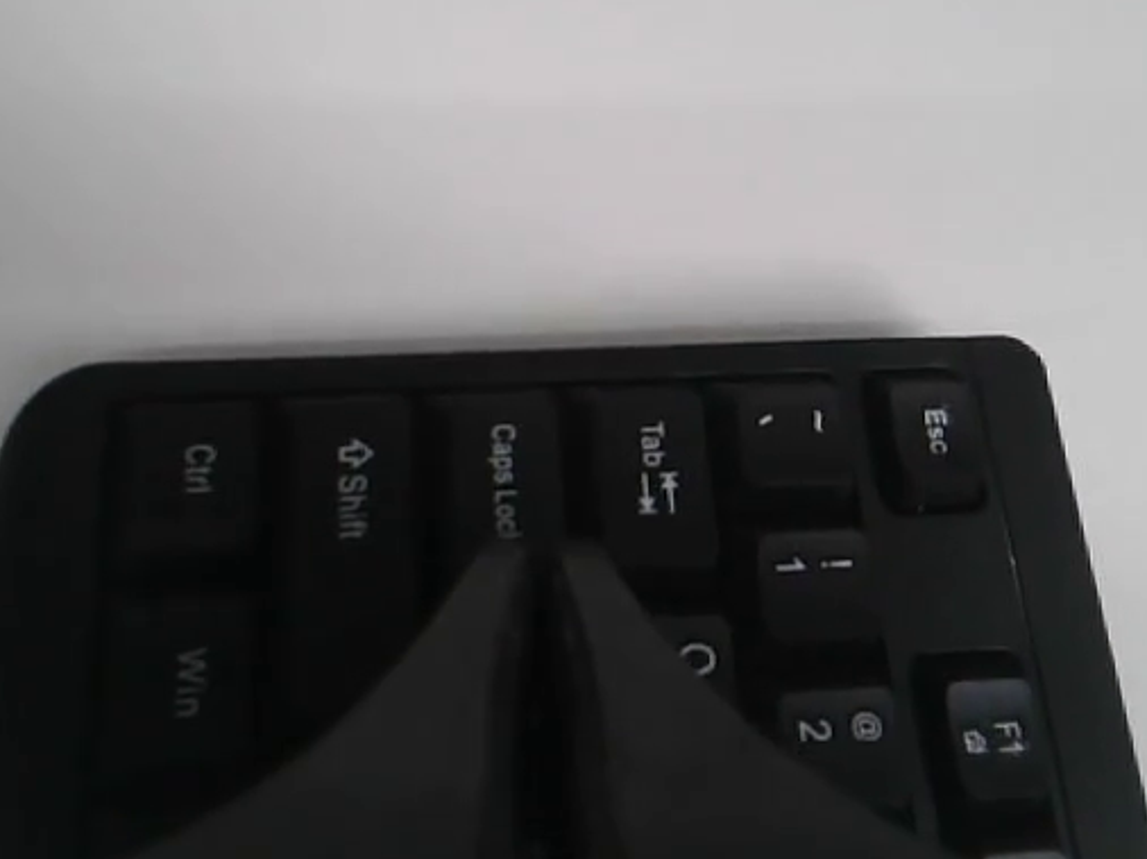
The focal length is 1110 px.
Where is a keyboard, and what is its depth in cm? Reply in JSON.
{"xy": [221, 540], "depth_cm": 13.4}
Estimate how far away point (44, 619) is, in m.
0.13
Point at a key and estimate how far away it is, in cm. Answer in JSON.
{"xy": [191, 454], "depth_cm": 13.8}
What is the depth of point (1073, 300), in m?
0.18
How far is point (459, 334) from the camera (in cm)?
16.6
